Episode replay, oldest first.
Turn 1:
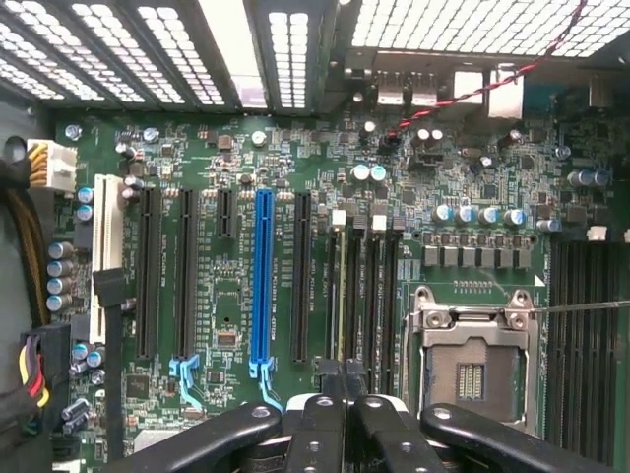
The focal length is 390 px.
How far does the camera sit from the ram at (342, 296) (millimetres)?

The ram at (342, 296) sits about 210 millimetres away.

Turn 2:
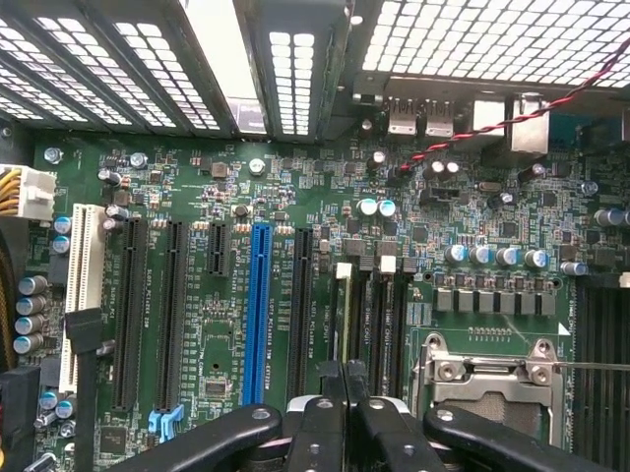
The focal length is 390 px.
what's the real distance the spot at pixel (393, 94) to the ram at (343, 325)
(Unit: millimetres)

My estimate is 109 millimetres.

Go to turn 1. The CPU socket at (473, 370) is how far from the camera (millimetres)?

Approximately 212 millimetres.

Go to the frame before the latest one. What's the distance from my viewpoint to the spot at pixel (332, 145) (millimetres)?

I'd estimate 213 millimetres.

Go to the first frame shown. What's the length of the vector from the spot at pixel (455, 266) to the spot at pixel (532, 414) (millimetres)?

Approximately 93 millimetres.

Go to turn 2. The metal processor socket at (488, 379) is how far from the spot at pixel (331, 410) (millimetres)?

My estimate is 116 millimetres.

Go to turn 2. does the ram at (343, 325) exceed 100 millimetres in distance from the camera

yes

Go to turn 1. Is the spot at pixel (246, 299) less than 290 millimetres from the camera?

yes

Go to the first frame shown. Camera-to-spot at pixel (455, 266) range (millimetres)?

214 millimetres or so.

